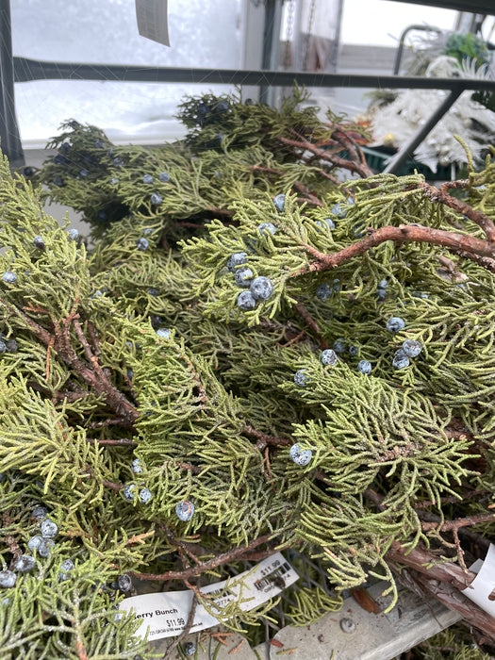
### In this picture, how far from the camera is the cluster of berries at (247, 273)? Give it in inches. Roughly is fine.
It's about 13 in away.

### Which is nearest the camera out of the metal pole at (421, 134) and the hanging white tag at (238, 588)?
The hanging white tag is closer.

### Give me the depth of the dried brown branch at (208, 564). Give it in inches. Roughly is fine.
16 in.

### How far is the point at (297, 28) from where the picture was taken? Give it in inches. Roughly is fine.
I'd say 21 in.

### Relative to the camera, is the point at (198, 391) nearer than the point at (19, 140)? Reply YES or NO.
YES

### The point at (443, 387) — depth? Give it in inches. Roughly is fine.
It's about 15 in away.

